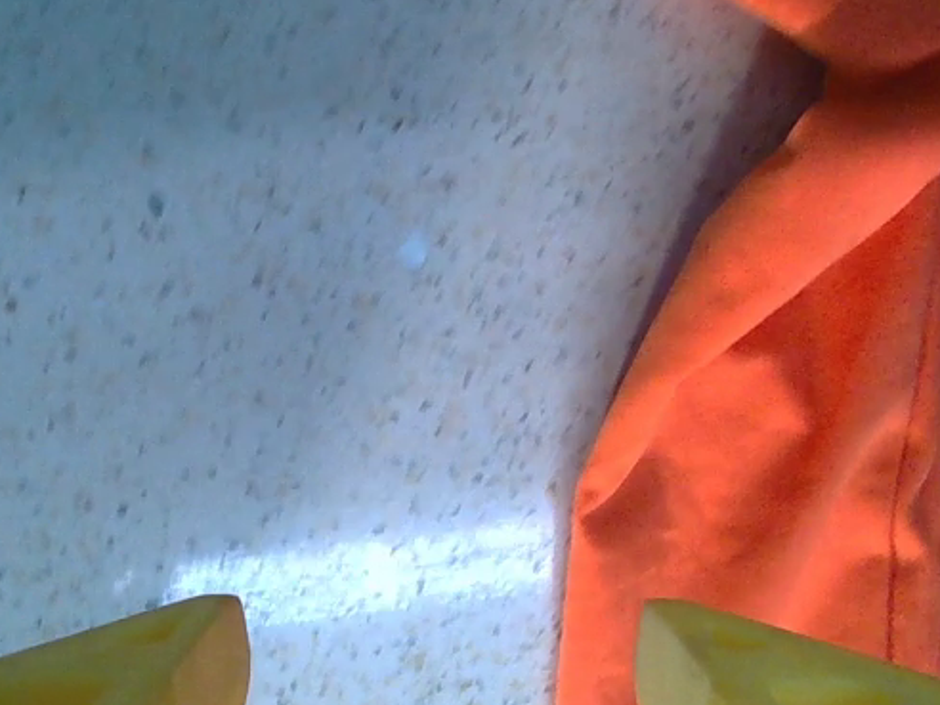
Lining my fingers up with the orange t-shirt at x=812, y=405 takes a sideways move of 107 millimetres to the right.
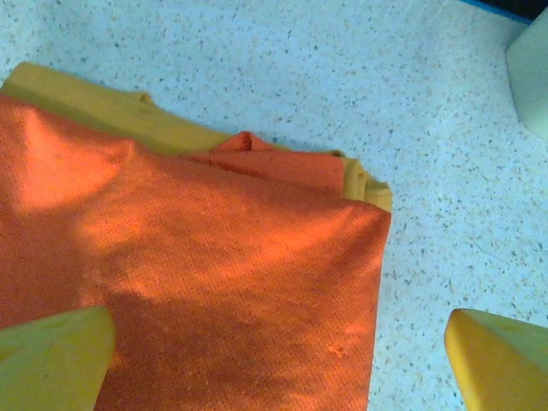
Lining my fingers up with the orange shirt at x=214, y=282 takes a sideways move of 26 millimetres to the left.
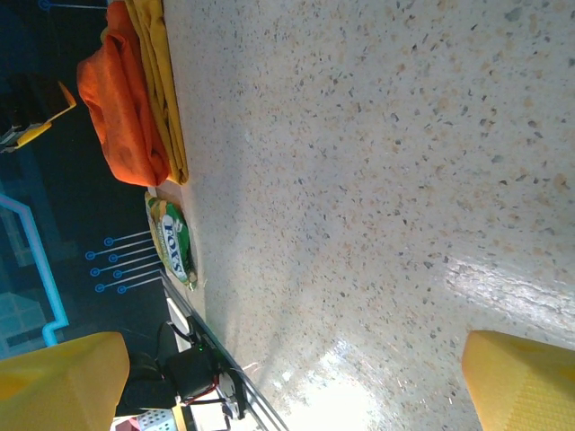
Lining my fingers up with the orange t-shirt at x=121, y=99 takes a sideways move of 179 millimetres to the left.
